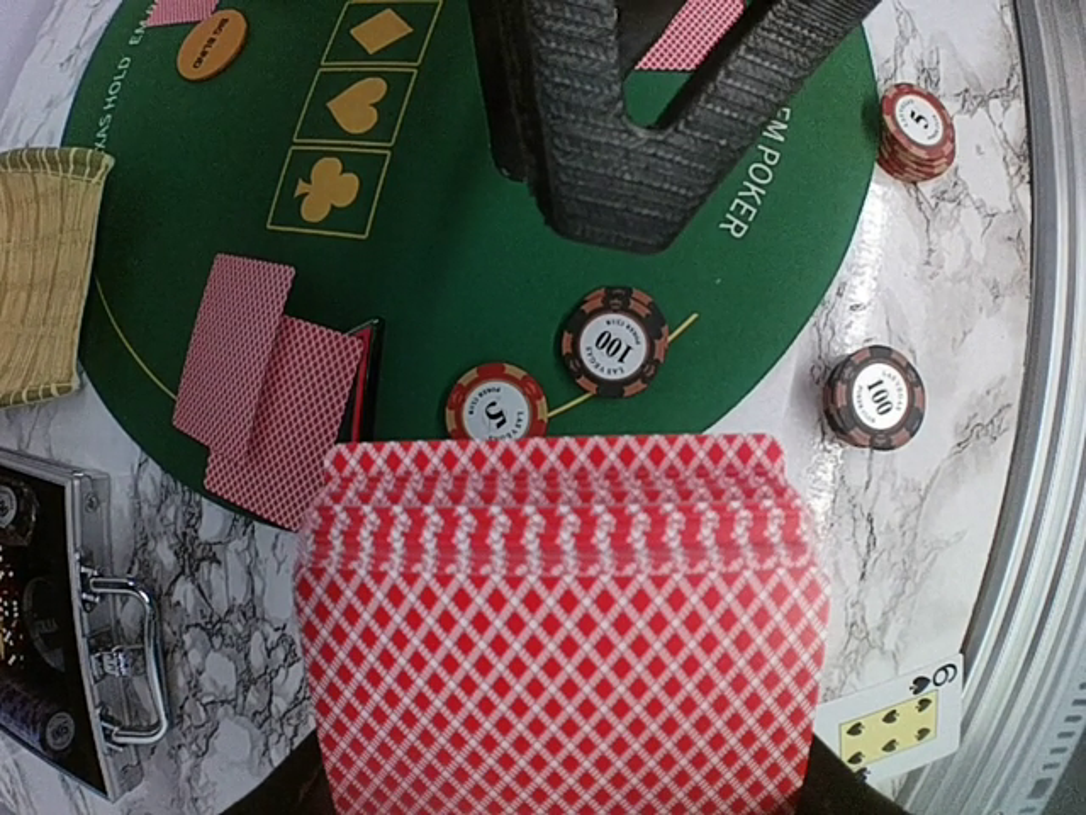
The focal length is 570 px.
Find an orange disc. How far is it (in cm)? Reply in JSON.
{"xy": [212, 43], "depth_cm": 23.8}
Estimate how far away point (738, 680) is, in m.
0.058
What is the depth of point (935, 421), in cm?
21.8
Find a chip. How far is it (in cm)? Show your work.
Pixel: (613, 348)
Edge pixels: (614, 287), (614, 396)
Span in the image = 396 - 287 = 109 px
Actual span ~ 4.3 cm
Distance from the camera = focal length * actual span / span in the image = 570 * 4.3 / 109 = 22.5 cm
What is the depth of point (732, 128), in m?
0.061
